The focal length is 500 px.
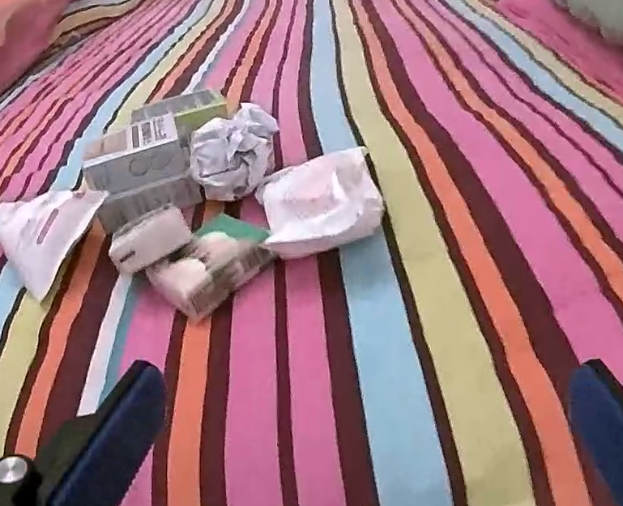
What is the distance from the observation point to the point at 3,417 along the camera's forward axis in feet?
0.803

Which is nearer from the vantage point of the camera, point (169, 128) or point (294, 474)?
point (294, 474)

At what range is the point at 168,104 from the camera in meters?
0.410

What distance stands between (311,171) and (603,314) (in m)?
0.207

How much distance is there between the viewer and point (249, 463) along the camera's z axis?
0.217 meters

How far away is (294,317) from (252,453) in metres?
0.087

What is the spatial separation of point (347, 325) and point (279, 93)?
34.5cm

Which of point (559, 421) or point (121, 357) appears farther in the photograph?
point (121, 357)

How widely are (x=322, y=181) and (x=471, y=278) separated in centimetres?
11.1

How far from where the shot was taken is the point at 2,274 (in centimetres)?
34.7

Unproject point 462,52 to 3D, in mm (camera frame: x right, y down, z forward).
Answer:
(198, -269, 602)

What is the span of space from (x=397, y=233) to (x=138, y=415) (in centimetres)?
25.5

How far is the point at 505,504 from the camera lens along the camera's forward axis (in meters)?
0.186

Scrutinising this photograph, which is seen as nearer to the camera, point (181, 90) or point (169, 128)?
point (169, 128)

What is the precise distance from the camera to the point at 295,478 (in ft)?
0.687

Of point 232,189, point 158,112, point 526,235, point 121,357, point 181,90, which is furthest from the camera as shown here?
point 181,90

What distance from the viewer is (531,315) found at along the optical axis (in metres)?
0.259

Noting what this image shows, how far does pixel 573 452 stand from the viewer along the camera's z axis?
7.64 inches

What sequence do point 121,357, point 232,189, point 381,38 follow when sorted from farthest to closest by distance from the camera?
point 381,38 → point 232,189 → point 121,357

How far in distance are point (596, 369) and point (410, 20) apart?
77.8cm

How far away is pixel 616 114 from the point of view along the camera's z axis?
0.430 m

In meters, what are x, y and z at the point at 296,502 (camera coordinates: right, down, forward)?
(-0.009, 0.111, 0.202)

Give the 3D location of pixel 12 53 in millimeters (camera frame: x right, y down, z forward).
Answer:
(-552, -343, 725)
